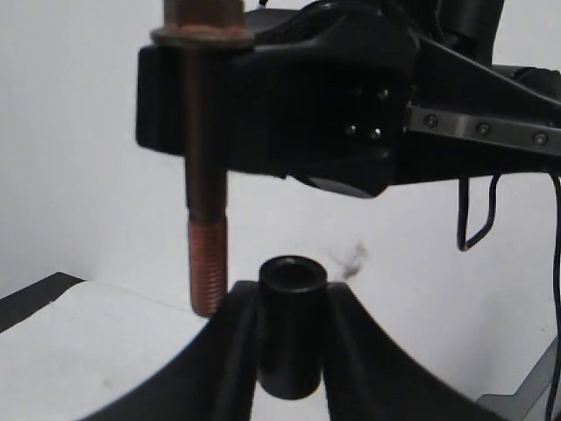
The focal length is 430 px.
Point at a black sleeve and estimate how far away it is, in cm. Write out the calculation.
Pixel: (292, 338)
Edges: (292, 399), (293, 255)
Size in pixels = √((293 - 292)² + (399 - 255)²) = 144 px
True size ≈ 3.5 cm
Distance = focal length × true size / size in pixels = 430 × 3.5 / 144 = 10.5 cm
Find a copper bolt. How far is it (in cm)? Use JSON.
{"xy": [206, 193], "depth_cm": 9.2}
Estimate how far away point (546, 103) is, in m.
0.132
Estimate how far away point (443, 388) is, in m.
0.070
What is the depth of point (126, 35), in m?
0.702
